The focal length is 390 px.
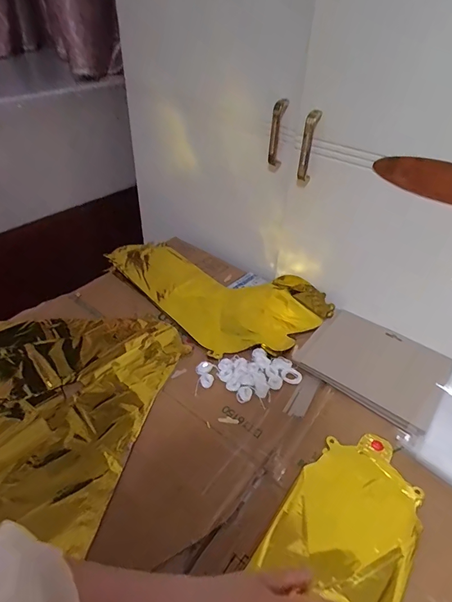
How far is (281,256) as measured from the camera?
0.743m

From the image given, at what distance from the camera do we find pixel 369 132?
0.613 meters

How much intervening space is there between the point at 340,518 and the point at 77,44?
1.176 metres

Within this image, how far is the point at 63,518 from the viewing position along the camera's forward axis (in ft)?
1.384

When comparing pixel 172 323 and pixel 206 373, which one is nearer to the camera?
pixel 206 373

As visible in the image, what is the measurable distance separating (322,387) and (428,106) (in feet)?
1.499

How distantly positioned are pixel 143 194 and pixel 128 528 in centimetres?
85.4

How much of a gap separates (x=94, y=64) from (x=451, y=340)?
1.106m

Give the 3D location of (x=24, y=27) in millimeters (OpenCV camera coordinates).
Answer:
(-703, -954, 1351)

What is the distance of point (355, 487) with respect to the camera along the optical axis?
45.9cm

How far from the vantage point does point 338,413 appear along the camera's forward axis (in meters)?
0.539

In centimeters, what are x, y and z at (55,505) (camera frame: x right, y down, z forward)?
(-18.9, 22.8, 43.1)

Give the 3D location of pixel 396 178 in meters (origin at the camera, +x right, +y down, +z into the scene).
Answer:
(0.240, -0.173, 0.544)

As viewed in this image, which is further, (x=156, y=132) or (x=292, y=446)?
(x=156, y=132)

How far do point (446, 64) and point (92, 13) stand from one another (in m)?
0.885

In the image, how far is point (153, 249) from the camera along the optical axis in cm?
84.6

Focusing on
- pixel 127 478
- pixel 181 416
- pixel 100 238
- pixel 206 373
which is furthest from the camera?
pixel 100 238

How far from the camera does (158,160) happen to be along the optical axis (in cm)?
101.8

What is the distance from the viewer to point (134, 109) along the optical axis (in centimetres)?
94.2

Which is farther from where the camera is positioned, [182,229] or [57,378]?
[182,229]

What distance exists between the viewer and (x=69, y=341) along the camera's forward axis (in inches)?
24.39

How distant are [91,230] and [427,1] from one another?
87.0cm

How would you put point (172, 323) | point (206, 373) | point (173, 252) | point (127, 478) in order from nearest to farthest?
point (127, 478) < point (206, 373) < point (172, 323) < point (173, 252)
